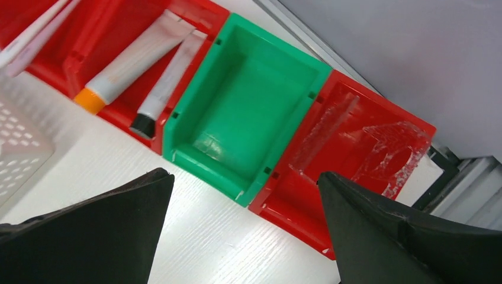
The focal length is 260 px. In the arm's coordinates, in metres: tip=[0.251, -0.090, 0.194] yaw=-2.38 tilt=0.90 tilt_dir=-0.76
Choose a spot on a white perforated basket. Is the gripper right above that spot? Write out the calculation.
White perforated basket: pixel (26, 149)
Where the gripper would land: (254, 157)
Offset right in the image ≈ -0.274 m
Offset up in the image ≈ 0.008 m
Image right, in the arm's axes = (cos(yaw), sin(yaw)) = (cos(-2.38), sin(-2.38)) = (-0.724, -0.690)
Image up, in the arm's axes = (-sin(yaw), cos(yaw)) = (0.690, -0.724)
Move = offset right × image right + offset up × image up = -0.274 × (-0.724, -0.690) + 0.008 × (0.690, -0.724) = (0.204, 0.183) m
New position = tip + move = (0.251, -0.090) + (0.204, 0.183) = (0.455, 0.093) m
Distance to move = √(0.204² + 0.183²) = 0.274 m
Lined up (within 0.02 m)? 0.274 ≥ 0.02, so no
